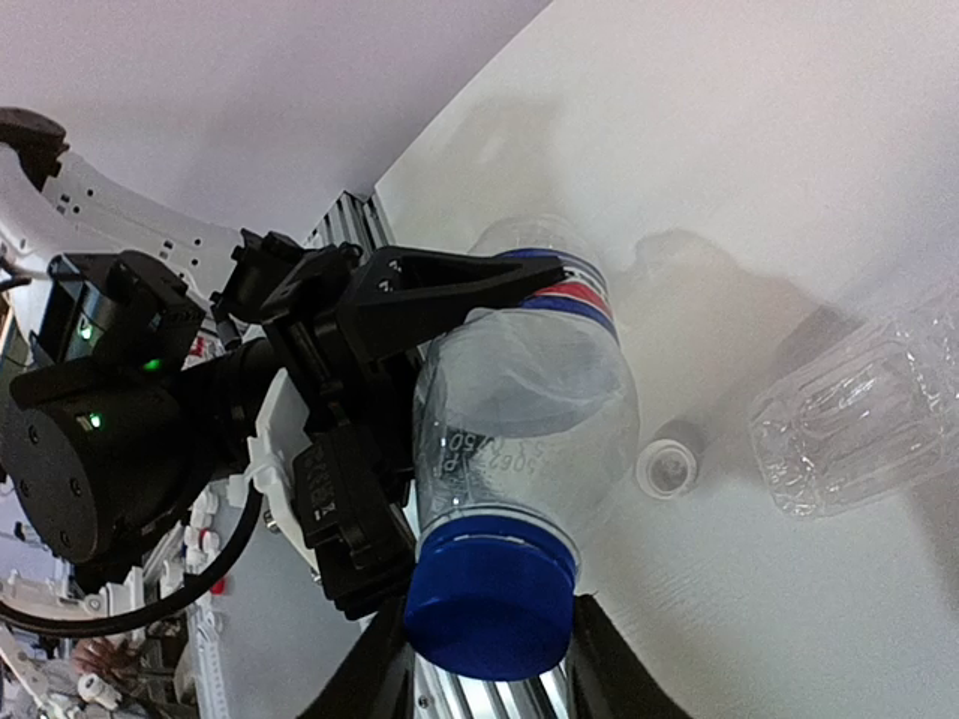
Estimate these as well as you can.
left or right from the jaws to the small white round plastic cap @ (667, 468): right
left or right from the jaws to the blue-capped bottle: right
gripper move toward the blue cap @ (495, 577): 1mm right, 21mm up, 6mm back
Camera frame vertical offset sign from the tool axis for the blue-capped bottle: up
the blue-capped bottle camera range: 129mm
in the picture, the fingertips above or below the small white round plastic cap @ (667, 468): below
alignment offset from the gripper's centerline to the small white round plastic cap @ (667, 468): 102mm right, 80mm down
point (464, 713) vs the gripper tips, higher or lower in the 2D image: lower
